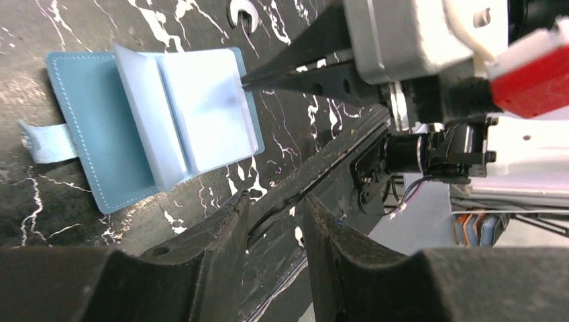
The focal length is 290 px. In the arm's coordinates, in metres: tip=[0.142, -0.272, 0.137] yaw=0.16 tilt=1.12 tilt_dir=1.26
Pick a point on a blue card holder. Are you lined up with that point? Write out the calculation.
Blue card holder: at (149, 145)
Spot straight below the gripper: (173, 190)
Offset right in the image ≈ -0.032 m
Offset up in the image ≈ 0.033 m
Image right, in the arm's axes = (cos(yaw), sin(yaw)) = (cos(0.16), sin(0.16)) = (0.987, 0.159)
Image up, in the arm's axes = (-sin(yaw), cos(yaw)) = (-0.159, 0.987)
Move = offset right · image right + offset up · image up = -0.032 · (0.987, 0.159) + 0.033 · (-0.159, 0.987) = (-0.037, 0.027) m
New position = tip + move = (0.142, -0.272) + (-0.037, 0.027) = (0.105, -0.245) m
Length of the move = √((-0.037)² + 0.027²) = 0.046 m
Lined up (within 0.02 m)? 0.046 ≥ 0.02, so no
